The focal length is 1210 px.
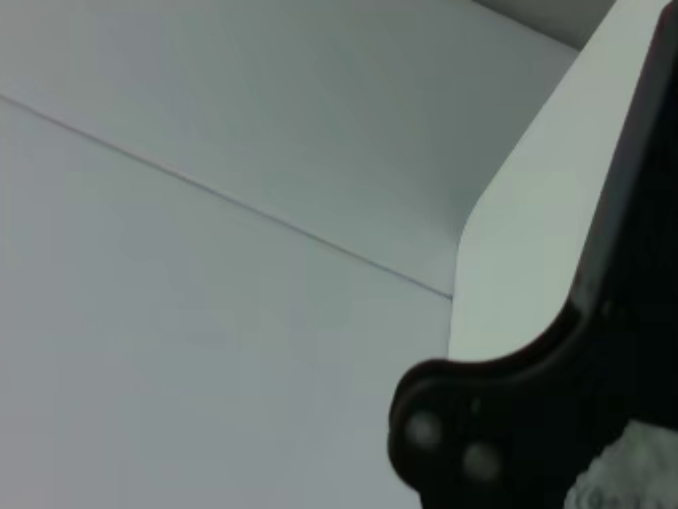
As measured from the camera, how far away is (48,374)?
0.541 meters

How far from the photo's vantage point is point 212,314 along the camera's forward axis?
610mm

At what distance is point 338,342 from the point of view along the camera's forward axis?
0.638 meters

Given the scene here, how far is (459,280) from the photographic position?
0.706 m

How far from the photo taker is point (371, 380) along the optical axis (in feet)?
2.070

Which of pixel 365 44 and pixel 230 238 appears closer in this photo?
pixel 230 238

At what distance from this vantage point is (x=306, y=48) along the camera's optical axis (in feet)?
2.634

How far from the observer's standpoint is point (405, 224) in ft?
2.385

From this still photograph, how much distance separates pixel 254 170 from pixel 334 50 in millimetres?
154

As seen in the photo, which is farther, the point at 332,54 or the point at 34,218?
the point at 332,54

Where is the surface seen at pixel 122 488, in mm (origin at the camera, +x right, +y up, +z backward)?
(-93, -101, -521)

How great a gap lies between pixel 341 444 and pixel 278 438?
3.5cm

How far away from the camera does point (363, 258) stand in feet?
2.260

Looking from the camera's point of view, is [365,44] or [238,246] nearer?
[238,246]

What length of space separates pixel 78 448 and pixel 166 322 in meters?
0.091

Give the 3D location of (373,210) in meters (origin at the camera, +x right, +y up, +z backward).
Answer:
(0.021, 0.026, -0.724)

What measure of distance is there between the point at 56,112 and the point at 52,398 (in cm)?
18.8

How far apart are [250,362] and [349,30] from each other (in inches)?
12.69

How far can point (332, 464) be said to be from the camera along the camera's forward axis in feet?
1.911

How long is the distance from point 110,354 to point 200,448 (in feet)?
0.201

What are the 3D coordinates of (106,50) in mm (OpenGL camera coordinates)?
(-137, 120, -709)
